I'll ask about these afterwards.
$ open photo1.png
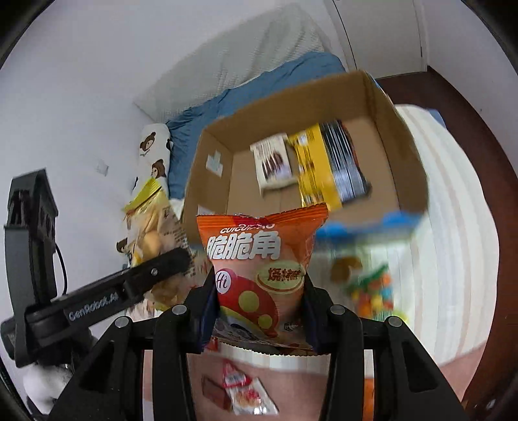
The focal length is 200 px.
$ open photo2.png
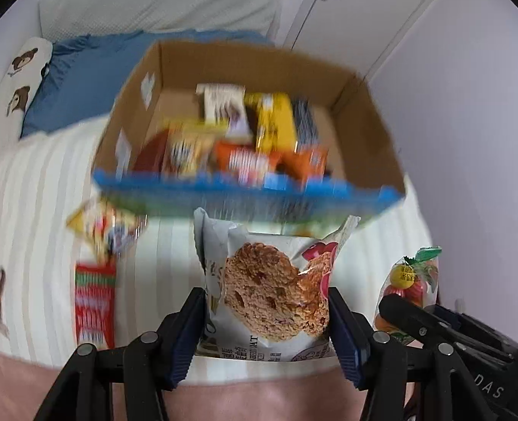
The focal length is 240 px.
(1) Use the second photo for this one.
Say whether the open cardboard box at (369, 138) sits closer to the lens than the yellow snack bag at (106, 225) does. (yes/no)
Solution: no
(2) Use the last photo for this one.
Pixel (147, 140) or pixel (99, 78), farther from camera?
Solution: pixel (99, 78)
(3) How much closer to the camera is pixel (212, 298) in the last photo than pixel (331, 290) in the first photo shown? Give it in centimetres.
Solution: 15.3 cm
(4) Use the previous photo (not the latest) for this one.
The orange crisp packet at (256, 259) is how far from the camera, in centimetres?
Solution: 8.6 cm
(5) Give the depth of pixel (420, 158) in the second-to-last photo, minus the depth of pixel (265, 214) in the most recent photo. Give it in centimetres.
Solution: -12.0 cm
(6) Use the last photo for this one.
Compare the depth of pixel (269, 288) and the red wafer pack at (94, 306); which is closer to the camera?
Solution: pixel (269, 288)
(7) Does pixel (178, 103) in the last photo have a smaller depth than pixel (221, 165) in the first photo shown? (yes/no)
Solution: yes
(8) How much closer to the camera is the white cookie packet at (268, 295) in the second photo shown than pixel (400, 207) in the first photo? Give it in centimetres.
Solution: 13.4 cm
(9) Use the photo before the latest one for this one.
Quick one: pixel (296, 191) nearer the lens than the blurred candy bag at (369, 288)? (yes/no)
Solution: no
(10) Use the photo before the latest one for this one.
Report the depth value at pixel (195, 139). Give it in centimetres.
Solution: 120.5 cm
